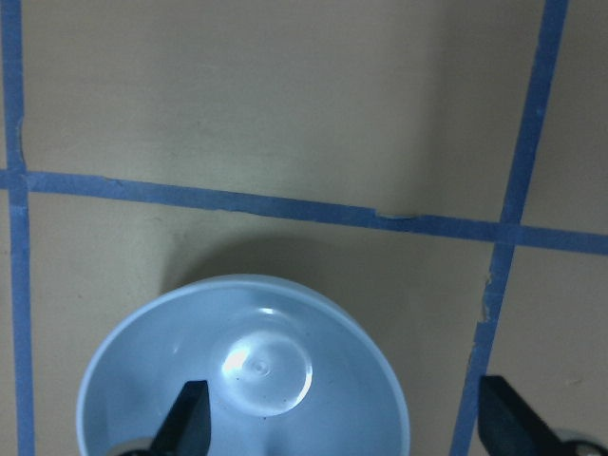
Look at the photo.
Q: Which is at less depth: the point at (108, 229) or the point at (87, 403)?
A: The point at (87, 403) is closest.
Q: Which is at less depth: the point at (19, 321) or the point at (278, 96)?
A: The point at (278, 96) is closest.
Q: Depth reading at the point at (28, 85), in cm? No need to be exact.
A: Maybe 20 centimeters.
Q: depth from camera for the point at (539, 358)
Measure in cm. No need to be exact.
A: Around 22 centimeters.
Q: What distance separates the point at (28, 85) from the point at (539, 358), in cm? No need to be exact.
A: 28 centimeters
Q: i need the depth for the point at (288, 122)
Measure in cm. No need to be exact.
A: Around 20 centimeters.
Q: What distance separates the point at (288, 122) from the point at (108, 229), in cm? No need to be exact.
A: 10 centimeters or so.
